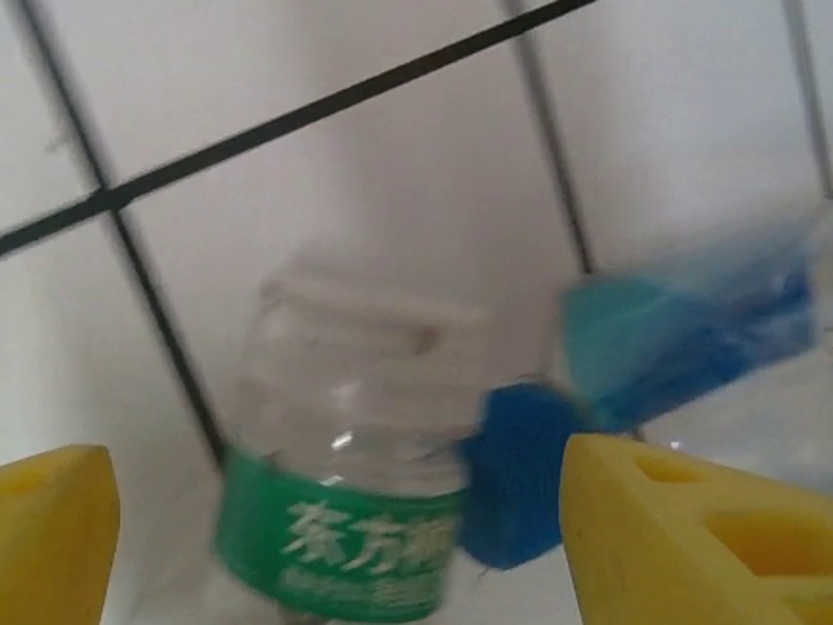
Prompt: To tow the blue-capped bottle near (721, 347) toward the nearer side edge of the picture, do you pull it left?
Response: no

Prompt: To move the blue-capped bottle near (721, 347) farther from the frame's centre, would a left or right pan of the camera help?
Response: left

